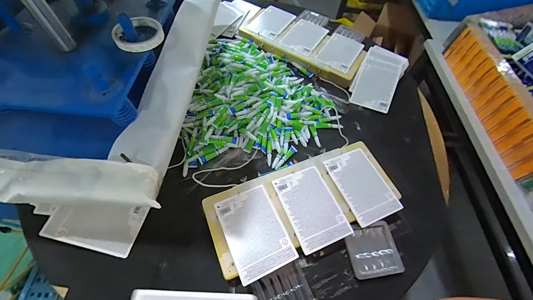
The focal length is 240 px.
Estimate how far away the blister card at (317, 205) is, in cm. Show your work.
Opposite edges: (295, 172), (330, 244)
Real size ≈ 17.5 cm
Apparent size = √((330 − 295)² + (244 − 172)²) = 80 px
Distance = focal length × real size / apparent size = 240 × 17.5 / 80 = 52.5 cm
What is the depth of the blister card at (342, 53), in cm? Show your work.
Opposite edges: (324, 45), (355, 60)
Real size ≈ 11.7 cm
Apparent size = √((355 − 324)² + (60 − 45)²) = 34 px
Distance = focal length × real size / apparent size = 240 × 11.7 / 34 = 82.6 cm
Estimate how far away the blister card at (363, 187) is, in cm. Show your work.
Opposite edges: (343, 153), (382, 218)
Real size ≈ 17.6 cm
Apparent size = √((382 − 343)² + (218 − 153)²) = 76 px
Distance = focal length × real size / apparent size = 240 × 17.6 / 76 = 55.6 cm
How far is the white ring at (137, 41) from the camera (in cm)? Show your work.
Opposite edges: (111, 34), (164, 34)
Real size ≈ 10.4 cm
Apparent size = 164 − 111 = 53 px
Distance = focal length × real size / apparent size = 240 × 10.4 / 53 = 47.1 cm
